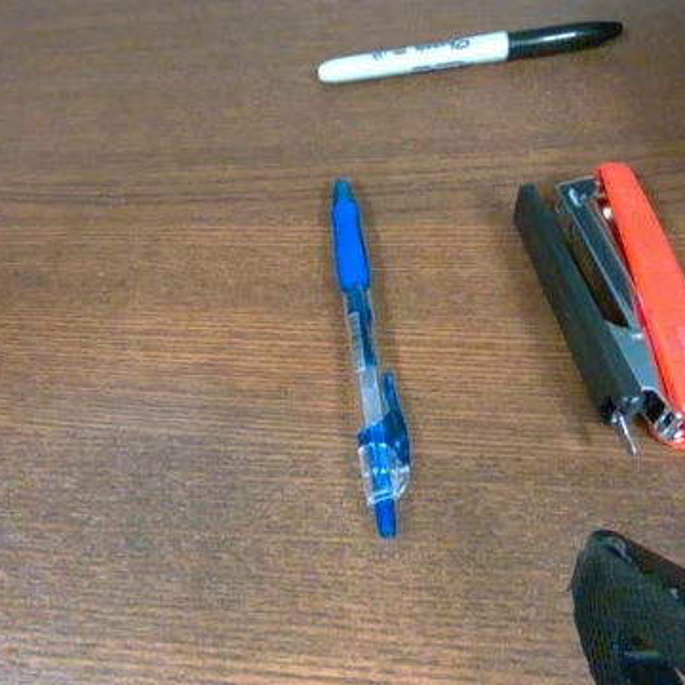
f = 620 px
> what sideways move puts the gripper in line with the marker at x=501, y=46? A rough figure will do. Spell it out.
Right: four inches
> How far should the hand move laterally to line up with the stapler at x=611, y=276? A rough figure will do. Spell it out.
Right: four inches
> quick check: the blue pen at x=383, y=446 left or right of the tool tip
Right
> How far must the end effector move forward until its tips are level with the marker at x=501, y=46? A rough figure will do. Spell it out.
Nine inches
